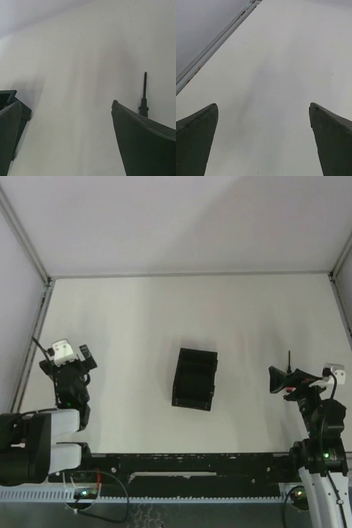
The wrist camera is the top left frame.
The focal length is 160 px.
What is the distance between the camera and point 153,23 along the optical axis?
1.337ft

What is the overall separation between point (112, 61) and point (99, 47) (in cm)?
7.1

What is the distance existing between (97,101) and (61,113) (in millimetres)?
80

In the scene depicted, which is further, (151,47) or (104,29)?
(104,29)

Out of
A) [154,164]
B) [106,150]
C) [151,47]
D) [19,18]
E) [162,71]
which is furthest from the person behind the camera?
[19,18]

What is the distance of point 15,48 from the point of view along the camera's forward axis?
57.1 centimetres

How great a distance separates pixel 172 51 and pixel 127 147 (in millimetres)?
290

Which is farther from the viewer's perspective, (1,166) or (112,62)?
(112,62)

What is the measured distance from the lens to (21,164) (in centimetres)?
29.3

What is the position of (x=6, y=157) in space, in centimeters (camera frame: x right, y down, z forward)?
(-5.7, 4.9, 10.5)

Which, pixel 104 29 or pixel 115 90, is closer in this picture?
pixel 115 90

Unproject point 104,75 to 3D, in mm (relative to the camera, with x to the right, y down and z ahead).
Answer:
(35, -27, 355)

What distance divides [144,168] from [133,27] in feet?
1.300

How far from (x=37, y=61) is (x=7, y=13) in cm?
32.0

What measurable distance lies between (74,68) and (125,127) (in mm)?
301

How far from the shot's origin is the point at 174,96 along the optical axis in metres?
0.281

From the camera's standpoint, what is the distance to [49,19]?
60.9cm

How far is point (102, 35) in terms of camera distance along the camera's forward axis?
0.445 metres

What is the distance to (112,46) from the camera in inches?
15.92

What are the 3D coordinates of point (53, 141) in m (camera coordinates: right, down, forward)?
(-0.068, 0.104, 0.300)

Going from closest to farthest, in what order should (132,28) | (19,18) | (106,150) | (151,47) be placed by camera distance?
(106,150) → (151,47) → (132,28) → (19,18)

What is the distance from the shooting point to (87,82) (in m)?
0.359

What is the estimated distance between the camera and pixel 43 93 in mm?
384
